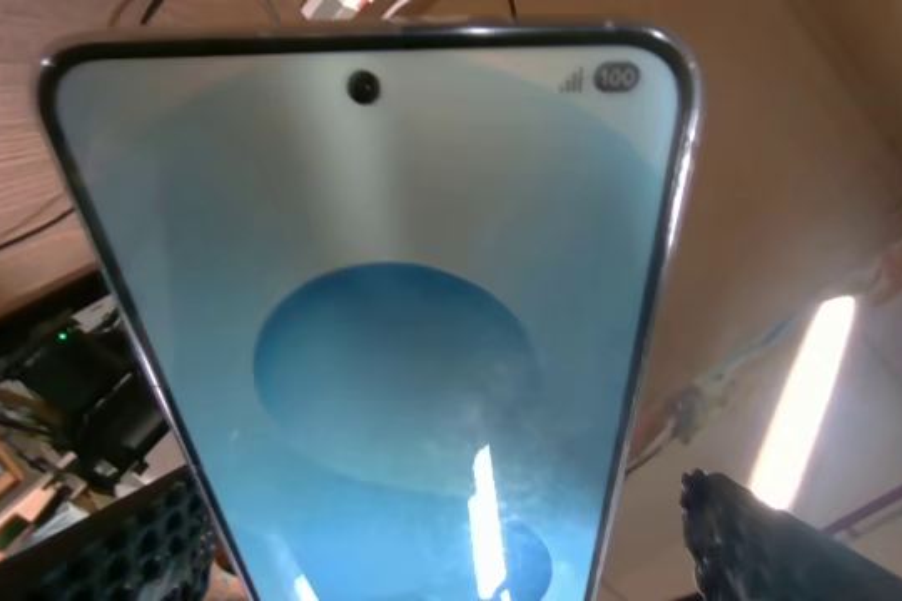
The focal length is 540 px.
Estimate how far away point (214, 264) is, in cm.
6.9
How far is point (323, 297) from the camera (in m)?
0.072
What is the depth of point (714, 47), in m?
0.776
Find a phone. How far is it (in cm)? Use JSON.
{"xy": [376, 199], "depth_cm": 6.5}
